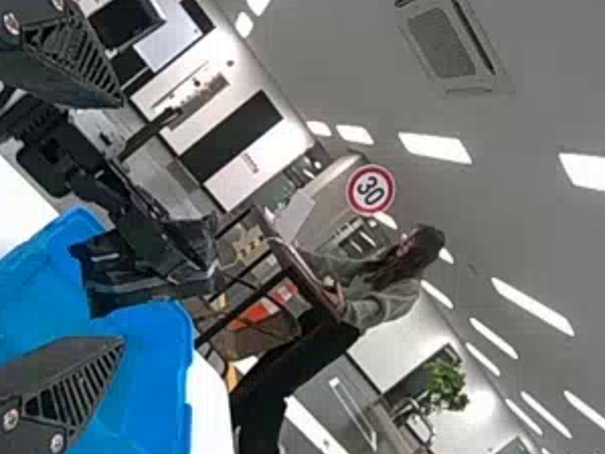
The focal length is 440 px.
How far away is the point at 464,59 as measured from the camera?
9.839 feet

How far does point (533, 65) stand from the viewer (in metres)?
2.557

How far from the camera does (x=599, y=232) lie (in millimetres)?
3172

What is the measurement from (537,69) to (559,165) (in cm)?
75.0

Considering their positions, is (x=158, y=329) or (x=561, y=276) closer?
(x=158, y=329)

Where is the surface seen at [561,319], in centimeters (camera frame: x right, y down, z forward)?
(257.5, 91.8, 451.4)

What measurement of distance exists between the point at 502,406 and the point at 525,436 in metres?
0.768

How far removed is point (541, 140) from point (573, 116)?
38.1 cm

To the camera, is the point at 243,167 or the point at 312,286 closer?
the point at 312,286

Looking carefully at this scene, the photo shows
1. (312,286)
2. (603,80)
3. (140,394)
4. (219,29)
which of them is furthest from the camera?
(219,29)

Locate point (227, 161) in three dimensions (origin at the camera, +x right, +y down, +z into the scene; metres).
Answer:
(-1.154, -1.007, 6.649)

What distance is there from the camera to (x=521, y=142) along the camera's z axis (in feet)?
10.275

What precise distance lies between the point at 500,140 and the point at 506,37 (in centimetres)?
91.6

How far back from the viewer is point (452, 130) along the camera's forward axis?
3.771 m

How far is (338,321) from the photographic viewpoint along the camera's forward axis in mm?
1828

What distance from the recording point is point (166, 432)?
0.428 m

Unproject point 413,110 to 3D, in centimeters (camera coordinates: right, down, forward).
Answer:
(101.3, -107.2, 406.9)

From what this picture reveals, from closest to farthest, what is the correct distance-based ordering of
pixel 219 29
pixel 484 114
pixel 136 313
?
pixel 136 313
pixel 484 114
pixel 219 29

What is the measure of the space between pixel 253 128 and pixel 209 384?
20.377ft

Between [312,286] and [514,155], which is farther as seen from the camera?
[514,155]

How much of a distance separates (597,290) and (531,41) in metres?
2.323

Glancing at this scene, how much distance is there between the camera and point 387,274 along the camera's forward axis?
2316 mm

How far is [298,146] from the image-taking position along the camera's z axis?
6.870 meters
